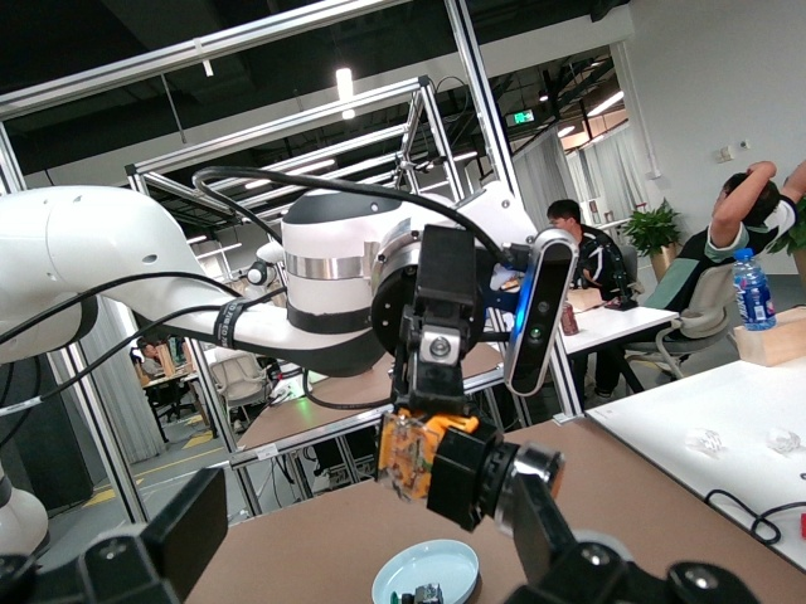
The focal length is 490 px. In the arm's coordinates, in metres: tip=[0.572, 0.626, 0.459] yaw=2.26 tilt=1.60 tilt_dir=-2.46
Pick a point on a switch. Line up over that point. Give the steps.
Switch: pixel (445, 463)
Going straight down, the gripper lands: below the image
Error right in the image ≈ 0.022 m
Error up in the image ≈ 0.066 m
Image right, in the arm's axes = (cos(yaw), sin(yaw)) = (cos(2.26), sin(2.26)) = (-0.636, 0.772)
Image up, in the arm's axes = (-sin(yaw), cos(yaw)) = (-0.772, -0.636)
Move = error right × image right + error up × image up = 0.022 × (-0.636, 0.772) + 0.066 × (-0.772, -0.636) = (-0.065, -0.025) m
Goal = tip + move = (0.572, 0.626) + (-0.065, -0.025) = (0.507, 0.601) m
Distance to move = √((-0.065)² + (-0.025)²) = 0.070 m
Already lined up (within 0.02 m)? 0.070 ≥ 0.02, so no
